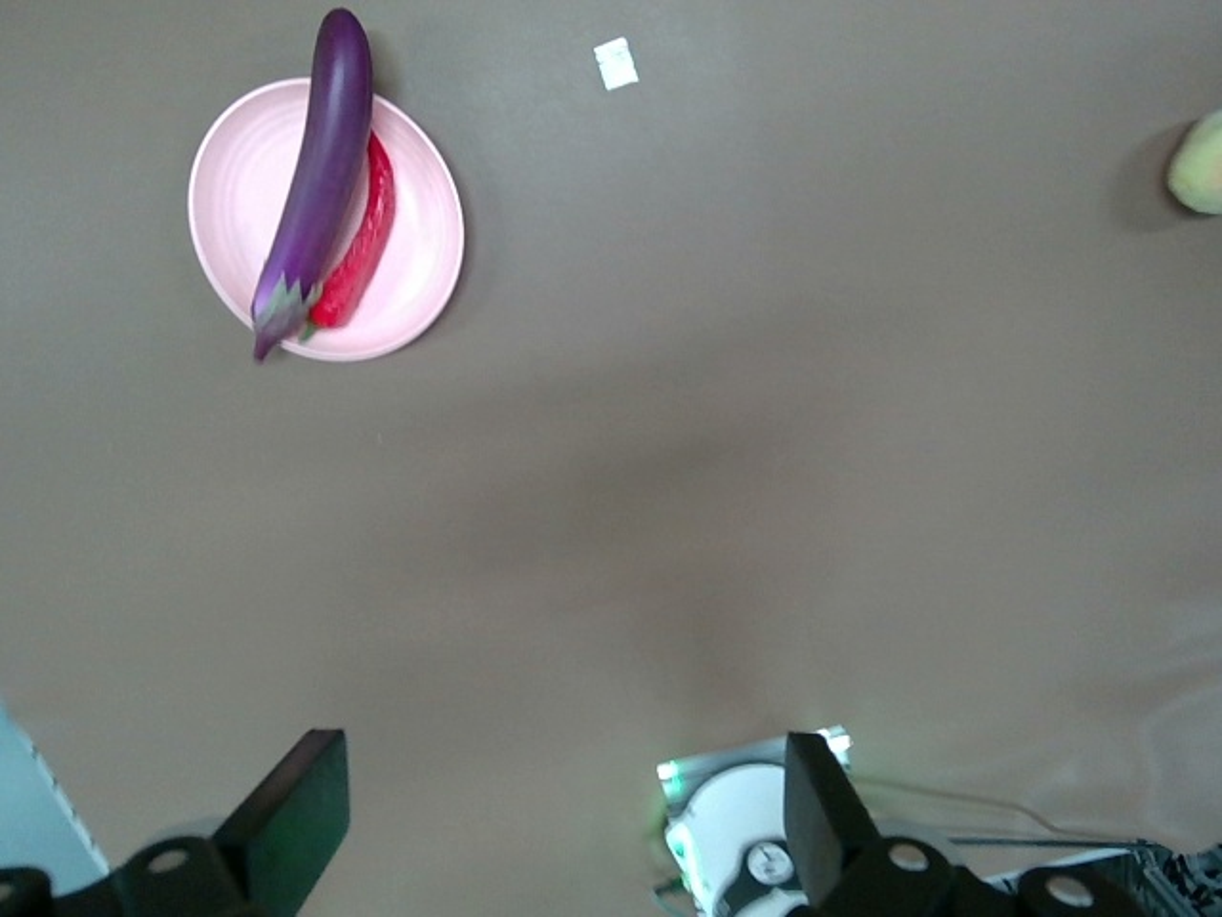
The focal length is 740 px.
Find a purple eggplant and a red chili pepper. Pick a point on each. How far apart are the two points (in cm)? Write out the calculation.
Purple eggplant: at (329, 161), depth ≈ 49.8 cm
Red chili pepper: at (350, 277), depth ≈ 55.9 cm
Gap across the image ≈ 6.4 cm
Depth gap = 55.9 - 49.8 = 6.1 cm
Straight-line distance = sqrt(gap across the image^2 + depth gap^2) = sqrt(6.4^2 + 6.1^2) = 8.8 cm
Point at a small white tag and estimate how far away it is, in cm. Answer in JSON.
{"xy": [613, 56], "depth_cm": 54.3}
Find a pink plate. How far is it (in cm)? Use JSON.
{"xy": [249, 151], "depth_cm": 54.4}
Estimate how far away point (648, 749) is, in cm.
75.0
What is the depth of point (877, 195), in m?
0.58
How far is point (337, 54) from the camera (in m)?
0.48
